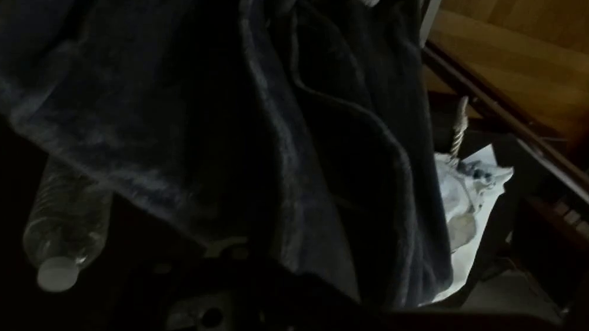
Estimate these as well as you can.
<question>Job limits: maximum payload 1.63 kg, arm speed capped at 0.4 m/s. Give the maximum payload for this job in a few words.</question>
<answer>1.63 kg</answer>
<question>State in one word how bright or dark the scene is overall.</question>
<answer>Dark</answer>
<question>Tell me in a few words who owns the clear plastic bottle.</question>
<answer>Can't tell from the photo</answer>
<question>Depth of the spot at pixel (564, 147) from the viewer, in centimetres?</question>
<answer>roughly 69.5 centimetres</answer>
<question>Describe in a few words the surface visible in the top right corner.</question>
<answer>Brown, wood-like surface</answer>
<question>Who is nearer to the camera, the bottle at pixel (69, 224) or the spot at pixel (106, 130)?</question>
<answer>the spot at pixel (106, 130)</answer>
<question>Tell me the distance between the bottle at pixel (69, 224) and the spot at pixel (285, 213). Answer in centimetres.</question>
<answer>roughly 24.1 centimetres</answer>
